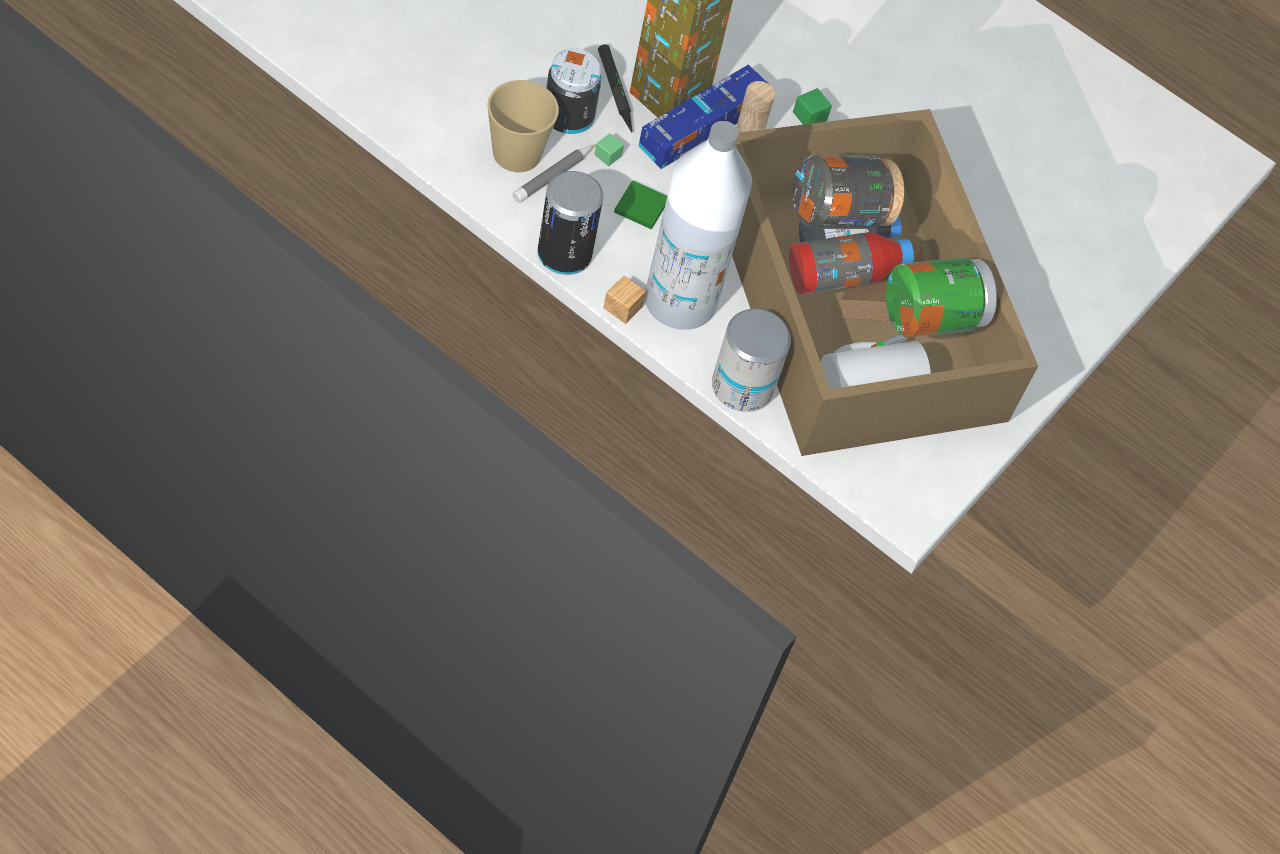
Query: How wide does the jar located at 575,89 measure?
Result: 0.2 feet.
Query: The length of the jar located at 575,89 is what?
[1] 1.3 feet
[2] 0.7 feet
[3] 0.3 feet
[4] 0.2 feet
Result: [3] 0.3 feet
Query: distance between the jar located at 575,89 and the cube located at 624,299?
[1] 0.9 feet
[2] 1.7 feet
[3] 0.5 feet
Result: [1] 0.9 feet
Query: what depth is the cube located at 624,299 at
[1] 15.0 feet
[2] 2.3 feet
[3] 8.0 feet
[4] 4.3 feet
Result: [3] 8.0 feet
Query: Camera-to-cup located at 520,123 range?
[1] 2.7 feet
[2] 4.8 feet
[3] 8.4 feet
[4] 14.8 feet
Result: [3] 8.4 feet
